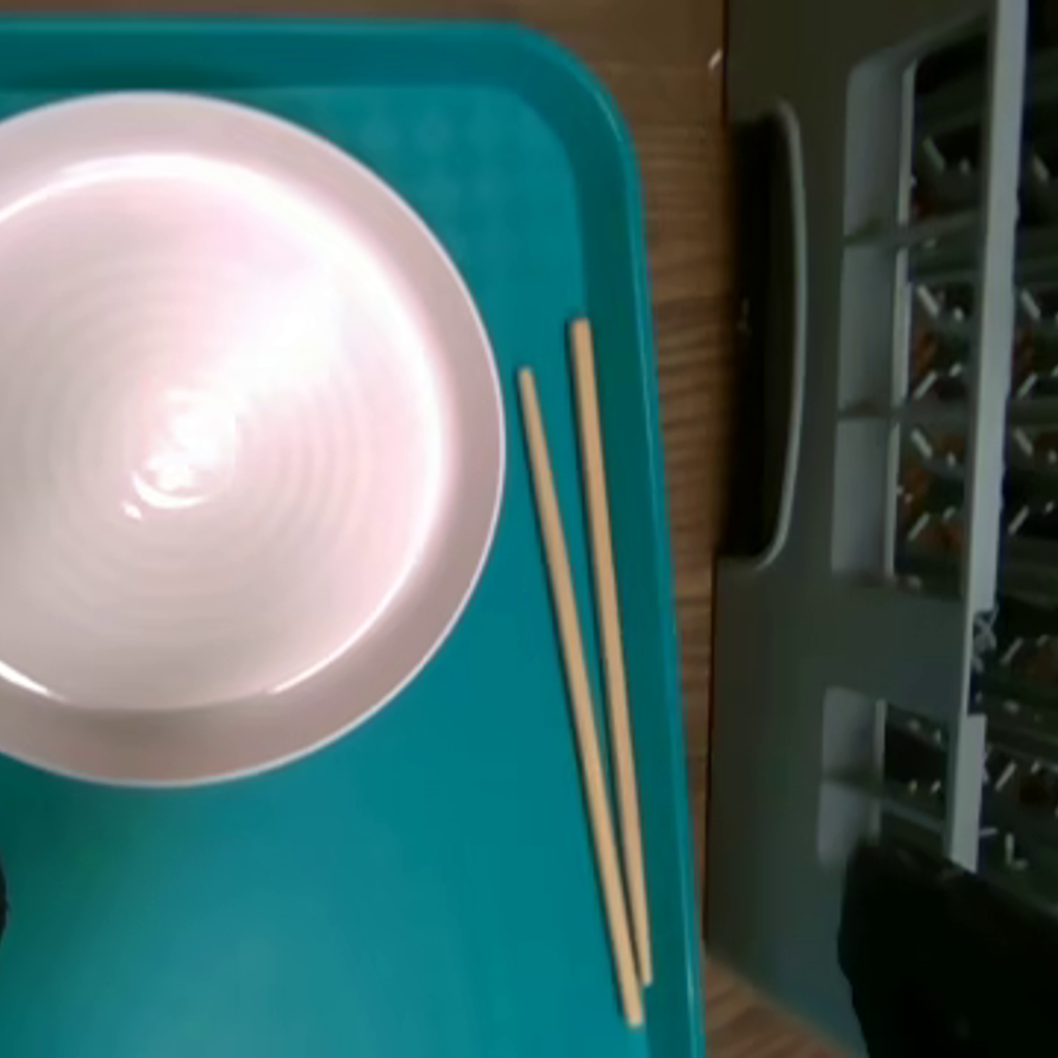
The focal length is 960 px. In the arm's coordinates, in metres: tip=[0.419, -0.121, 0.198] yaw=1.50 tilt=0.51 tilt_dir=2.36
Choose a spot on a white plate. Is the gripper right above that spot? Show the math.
White plate: at (151, 398)
Going straight down, the gripper lands at: (193, 598)
Gap right in the picture ≈ -0.011 m
Gap up in the picture ≈ 0.057 m
Picture right, in the arm's axes = (cos(yaw), sin(yaw)) = (cos(1.50), sin(1.50)) = (0.071, 0.997)
Picture up, in the arm's axes = (-sin(yaw), cos(yaw)) = (-0.997, 0.071)
Move = gap right × picture right + gap up × picture up = -0.011 × (0.071, 0.997) + 0.057 × (-0.997, 0.071) = (-0.058, -0.007) m
New position = tip + move = (0.419, -0.121) + (-0.058, -0.007) = (0.361, -0.128) m
Length of the move = √((-0.058)² + (-0.007)²) = 0.058 m
Lined up (within 0.02 m)? 0.058 ≥ 0.02, so no
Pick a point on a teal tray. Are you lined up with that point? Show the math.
Teal tray: at (321, 909)
Going straight down, the gripper lands at: (193, 598)
Gap right in the picture ≈ 0.039 m
Gap up in the picture ≈ -0.103 m
Picture right, in the arm's axes = (cos(yaw), sin(yaw)) = (cos(1.50), sin(1.50)) = (0.071, 0.997)
Picture up, in the arm's axes = (-sin(yaw), cos(yaw)) = (-0.997, 0.071)
Move = gap right × picture right + gap up × picture up = 0.039 × (0.071, 0.997) + (-0.103) × (-0.997, 0.071) = (0.105, 0.032) m
New position = tip + move = (0.419, -0.121) + (0.105, 0.032) = (0.524, -0.089) m
Length of the move = √(0.105² + 0.032²) = 0.110 m
Lined up (within 0.02 m)? 0.110 ≥ 0.02, so no
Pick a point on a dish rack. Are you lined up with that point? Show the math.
Dish rack: at (1047, 318)
Going straight down, the gripper lands at: (193, 598)
Gap right in the picture ≈ 0.318 m
Gap up in the picture ≈ 0.096 m
Picture right, in the arm's axes = (cos(yaw), sin(yaw)) = (cos(1.50), sin(1.50)) = (0.071, 0.997)
Picture up, in the arm's axes = (-sin(yaw), cos(yaw)) = (-0.997, 0.071)
Move = gap right × picture right + gap up × picture up = 0.318 × (0.071, 0.997) + 0.096 × (-0.997, 0.071) = (-0.073, 0.324) m
New position = tip + move = (0.419, -0.121) + (-0.073, 0.324) = (0.346, 0.203) m
Length of the move = √((-0.073)² + 0.324²) = 0.332 m
Lined up (within 0.02 m)? 0.332 ≥ 0.02, so no
